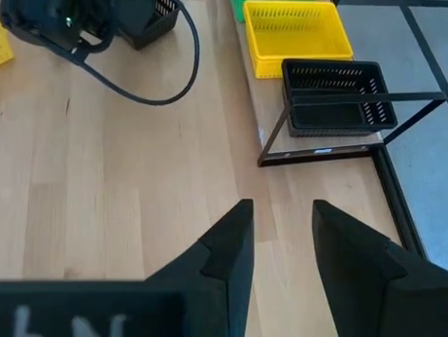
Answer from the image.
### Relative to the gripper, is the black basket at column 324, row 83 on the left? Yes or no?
No

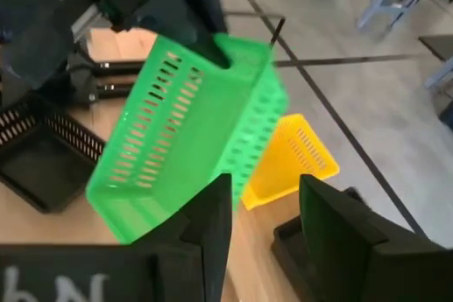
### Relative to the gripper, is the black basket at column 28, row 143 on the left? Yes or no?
Yes

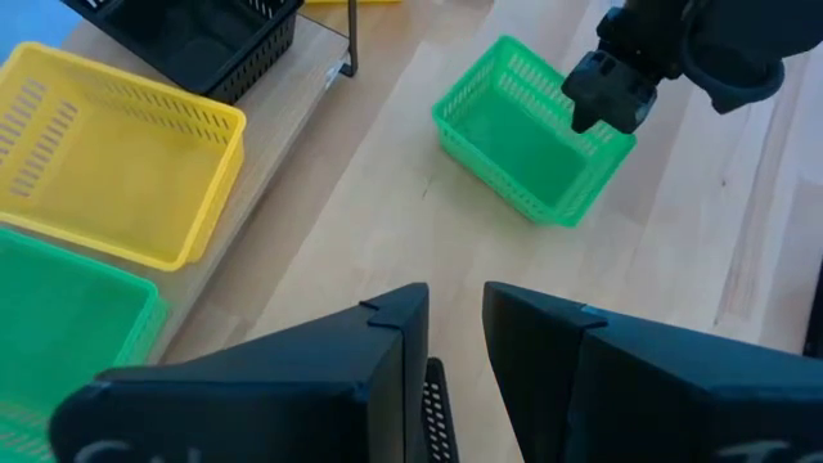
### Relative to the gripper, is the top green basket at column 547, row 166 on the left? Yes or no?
No

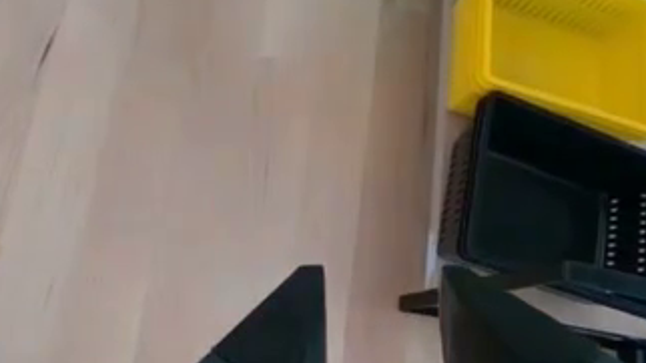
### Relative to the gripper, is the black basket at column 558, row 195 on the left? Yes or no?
No

